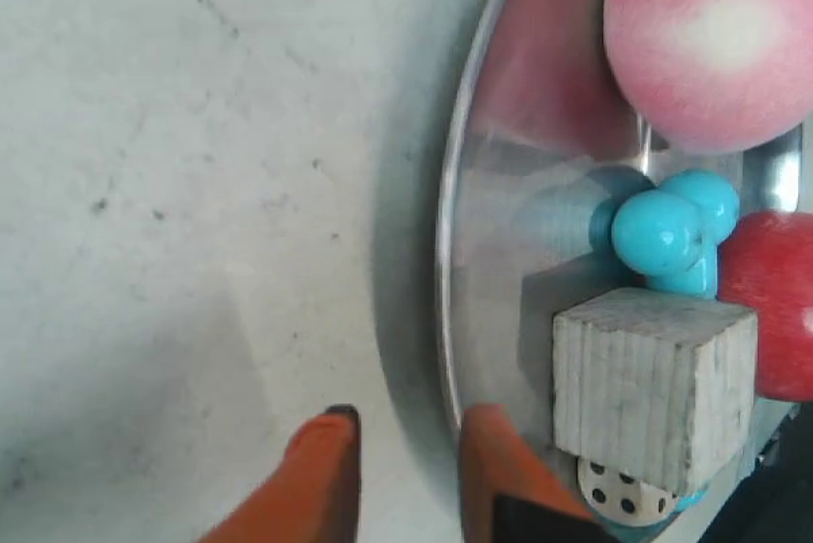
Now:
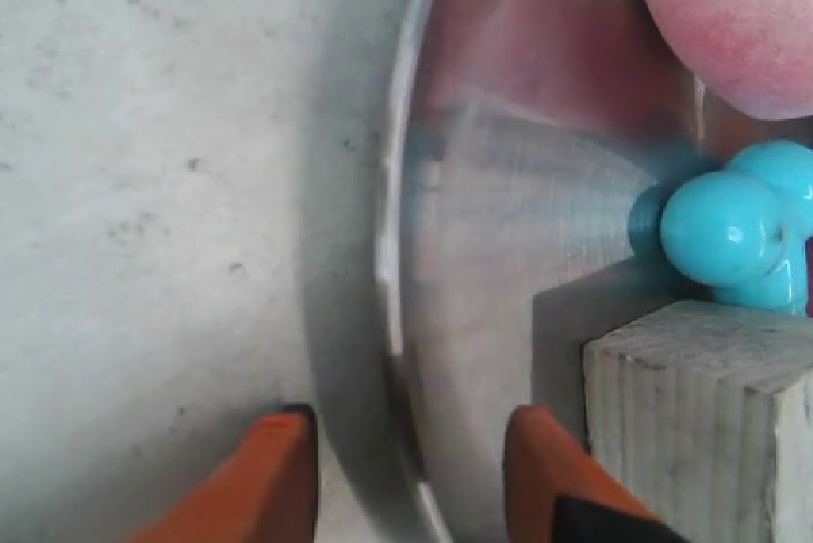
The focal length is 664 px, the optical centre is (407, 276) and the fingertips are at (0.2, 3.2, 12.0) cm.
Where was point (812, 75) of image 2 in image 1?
[725, 127]
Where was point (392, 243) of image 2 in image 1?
[447, 225]
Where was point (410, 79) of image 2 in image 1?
[466, 113]
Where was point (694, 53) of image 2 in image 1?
[645, 106]
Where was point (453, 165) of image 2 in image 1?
[476, 176]
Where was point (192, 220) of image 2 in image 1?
[312, 201]
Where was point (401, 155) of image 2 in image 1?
[456, 165]
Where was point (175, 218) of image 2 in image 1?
[302, 199]
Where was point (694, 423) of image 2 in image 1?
[636, 371]
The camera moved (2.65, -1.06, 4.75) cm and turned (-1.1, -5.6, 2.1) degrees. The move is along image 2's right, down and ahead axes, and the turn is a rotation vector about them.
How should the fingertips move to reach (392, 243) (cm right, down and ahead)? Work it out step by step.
Match in image 1: (447, 225)
Lens distortion: small
Corrected for the turn = (447, 225) rotated by (1.1, 5.6, -2.1) degrees = (511, 209)
Disparity in x = 511 - 392 = 119 px
Pixels from centre = 511 - 407 = 104 px
Depth = (focal length * move right - pixels from centre * move ahead) / disparity = (664 * 2.65 - 104 * 4.75) / 119 = (1759.6 - 494) / 119 = 1265.6 / 119 = 10.6 cm
Right of the camera = (x - centre x) * depth / focal length = (392 - 407) * 10.6 / 664 = -0.2 cm
Down from the camera = (y - centre y) * depth / focal length = (243 - 276) * 10.6 / 664 = -0.5 cm
Offset = (right, down, depth) - fingertips = (-0.2, -0.5, 10.6) - (0.2, 3.2, 12.0) = (-0.4, -3.7, -1.4) cm
Between the fingers? no
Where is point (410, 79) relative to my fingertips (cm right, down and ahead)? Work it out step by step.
Match in image 1: (466, 113)
Lens distortion: small
Corrected for the turn = (466, 113) rotated by (1.1, 5.6, -2.1) degrees = (526, 94)
Disparity in x = 526 - 410 = 116 px
Pixels from centre = 526 - 407 = 119 px
Depth = (focal length * move right - pixels from centre * move ahead) / disparity = (664 * 2.65 - 119 * 4.75) / 116 = (1759.6 - 565.25) / 116 = 1194.35 / 116 = 10.3 cm
Right of the camera = (x - centre x) * depth / focal length = (410 - 407) * 10.3 / 664 = 0.0 cm
Down from the camera = (y - centre y) * depth / focal length = (79 - 276) * 10.3 / 664 = -3.1 cm
Offset = (right, down, depth) - fingertips = (0.0, -3.1, 10.3) - (0.2, 3.2, 12.0) = (-0.2, -6.3, -1.7) cm
Between the fingers? no
